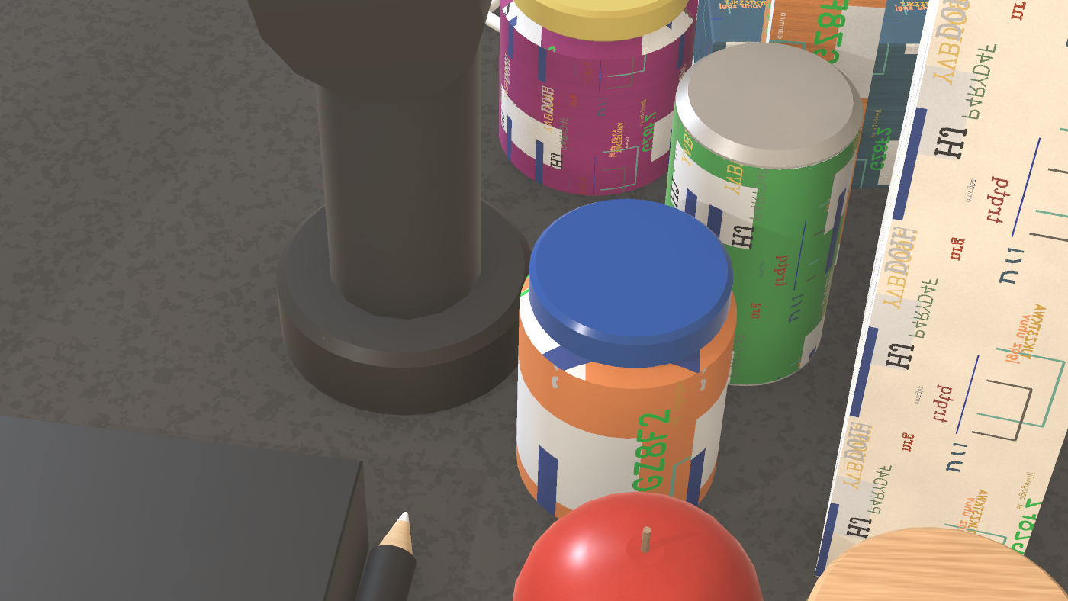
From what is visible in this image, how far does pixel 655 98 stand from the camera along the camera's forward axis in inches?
30.57

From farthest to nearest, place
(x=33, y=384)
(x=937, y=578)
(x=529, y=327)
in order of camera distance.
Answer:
(x=33, y=384) → (x=529, y=327) → (x=937, y=578)

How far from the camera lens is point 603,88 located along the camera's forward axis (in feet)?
2.504

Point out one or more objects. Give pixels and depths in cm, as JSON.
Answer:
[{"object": "can", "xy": [768, 190], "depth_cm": 66.2}]

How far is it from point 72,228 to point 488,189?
6.84 inches

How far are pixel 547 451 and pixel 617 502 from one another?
5.9 cm

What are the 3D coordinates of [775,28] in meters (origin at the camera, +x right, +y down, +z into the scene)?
(0.088, -0.099, 0.702)

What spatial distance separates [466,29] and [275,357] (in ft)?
0.664

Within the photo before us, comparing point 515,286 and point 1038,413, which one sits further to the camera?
point 515,286

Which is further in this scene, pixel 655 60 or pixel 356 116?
pixel 655 60

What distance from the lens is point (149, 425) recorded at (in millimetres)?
723

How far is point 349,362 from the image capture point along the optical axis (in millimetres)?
708

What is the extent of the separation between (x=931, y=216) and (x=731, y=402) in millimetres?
202

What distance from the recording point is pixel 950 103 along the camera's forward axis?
1.701 feet

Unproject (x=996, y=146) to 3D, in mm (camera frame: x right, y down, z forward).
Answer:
(126, -42, 525)

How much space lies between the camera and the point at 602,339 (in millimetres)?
617

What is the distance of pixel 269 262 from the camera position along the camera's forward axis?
0.783 meters

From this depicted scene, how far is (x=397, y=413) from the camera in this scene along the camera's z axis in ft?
2.374
